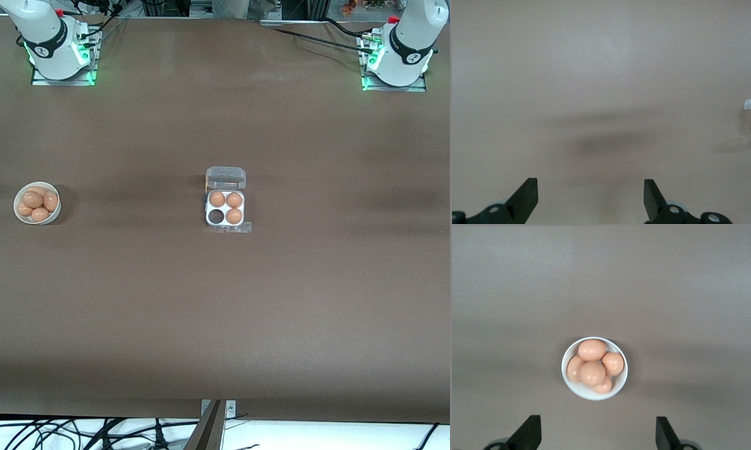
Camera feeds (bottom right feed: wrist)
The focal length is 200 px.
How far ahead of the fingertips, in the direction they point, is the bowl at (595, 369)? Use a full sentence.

Looking down the gripper's axis, the fingertips are behind the bowl at (595, 369) by 17.3 centimeters.

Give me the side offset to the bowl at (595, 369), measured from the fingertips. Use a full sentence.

The sideways correction needed to align the end effector with the bowl at (595, 369) is 1.9 centimeters to the left.

